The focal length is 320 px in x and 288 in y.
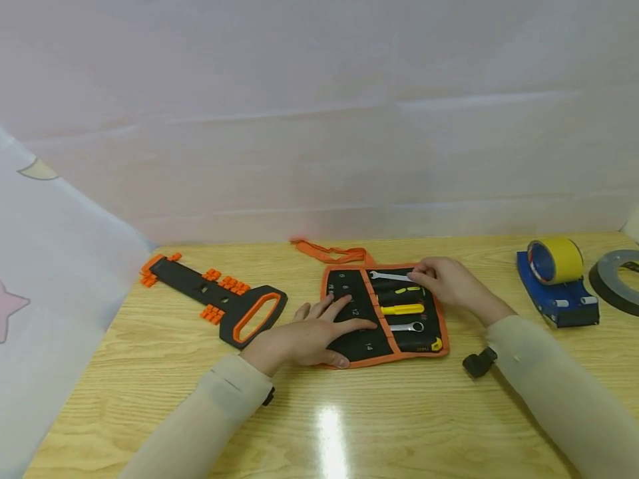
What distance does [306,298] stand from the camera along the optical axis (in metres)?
0.575

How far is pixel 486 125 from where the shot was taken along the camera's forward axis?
40.6 cm

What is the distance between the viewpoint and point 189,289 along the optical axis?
0.614m

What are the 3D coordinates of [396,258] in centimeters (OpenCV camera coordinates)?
(14.7, 4.0, 59.4)

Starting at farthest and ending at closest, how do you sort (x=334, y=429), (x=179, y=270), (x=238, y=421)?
(x=179, y=270) > (x=334, y=429) > (x=238, y=421)

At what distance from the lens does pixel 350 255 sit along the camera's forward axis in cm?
61.5

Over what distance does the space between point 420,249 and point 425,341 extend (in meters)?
0.208

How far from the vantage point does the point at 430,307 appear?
1.731 ft

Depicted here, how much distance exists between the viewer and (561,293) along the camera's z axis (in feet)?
1.669

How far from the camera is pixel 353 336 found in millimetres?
518

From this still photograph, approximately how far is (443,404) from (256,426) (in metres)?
0.262

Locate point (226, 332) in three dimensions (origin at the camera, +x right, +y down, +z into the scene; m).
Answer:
(-0.154, 0.172, 0.542)

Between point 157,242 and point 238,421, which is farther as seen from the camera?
point 157,242

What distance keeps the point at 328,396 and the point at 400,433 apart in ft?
0.360

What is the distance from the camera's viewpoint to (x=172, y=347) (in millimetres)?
544

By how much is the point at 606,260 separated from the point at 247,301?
25.20 inches

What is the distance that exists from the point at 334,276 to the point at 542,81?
436 millimetres

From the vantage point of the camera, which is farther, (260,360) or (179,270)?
(179,270)

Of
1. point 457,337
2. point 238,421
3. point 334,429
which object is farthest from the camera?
point 457,337

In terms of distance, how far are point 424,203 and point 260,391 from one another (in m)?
0.412

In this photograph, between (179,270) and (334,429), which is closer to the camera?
(334,429)

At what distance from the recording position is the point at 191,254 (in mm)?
691

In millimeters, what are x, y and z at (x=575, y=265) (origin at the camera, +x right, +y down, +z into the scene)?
(403, 45, 472)
